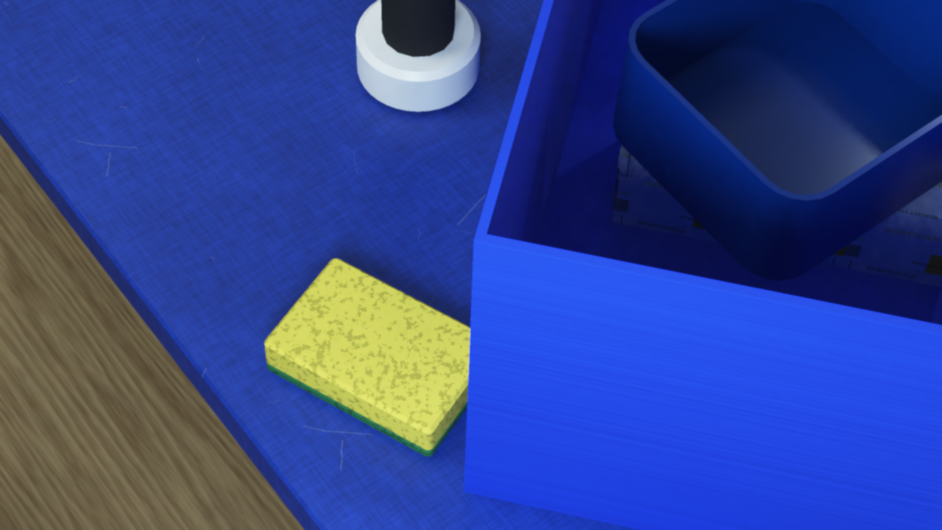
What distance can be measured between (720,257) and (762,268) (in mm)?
112

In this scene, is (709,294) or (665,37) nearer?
(709,294)

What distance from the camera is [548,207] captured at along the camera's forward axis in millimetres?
1123

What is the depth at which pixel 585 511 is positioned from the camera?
1003mm

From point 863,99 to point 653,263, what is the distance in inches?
5.84

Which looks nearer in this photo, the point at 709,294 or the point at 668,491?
the point at 709,294

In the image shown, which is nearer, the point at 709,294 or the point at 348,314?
the point at 709,294

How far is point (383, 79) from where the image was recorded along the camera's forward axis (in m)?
1.148

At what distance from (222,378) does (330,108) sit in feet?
0.658

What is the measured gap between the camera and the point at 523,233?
1.008m

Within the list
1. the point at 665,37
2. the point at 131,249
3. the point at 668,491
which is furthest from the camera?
the point at 131,249

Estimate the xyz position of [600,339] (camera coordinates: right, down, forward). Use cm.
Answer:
(5.9, 3.4, 87.5)

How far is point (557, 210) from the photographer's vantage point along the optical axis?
3.683 ft

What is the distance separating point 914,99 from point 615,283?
1.016ft

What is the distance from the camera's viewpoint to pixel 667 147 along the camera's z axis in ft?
3.295

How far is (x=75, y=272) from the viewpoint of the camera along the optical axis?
2.240 metres

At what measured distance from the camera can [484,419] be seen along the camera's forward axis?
0.953 meters

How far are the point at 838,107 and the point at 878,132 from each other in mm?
26

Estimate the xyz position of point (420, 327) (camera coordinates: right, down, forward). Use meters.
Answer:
(-0.027, 0.034, 1.043)

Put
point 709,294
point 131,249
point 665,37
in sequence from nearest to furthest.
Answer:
point 709,294
point 665,37
point 131,249

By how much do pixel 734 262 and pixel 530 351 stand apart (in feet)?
0.802

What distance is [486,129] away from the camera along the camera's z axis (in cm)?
116.1

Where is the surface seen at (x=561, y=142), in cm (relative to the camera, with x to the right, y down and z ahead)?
(5.2, -7.1, 112.5)
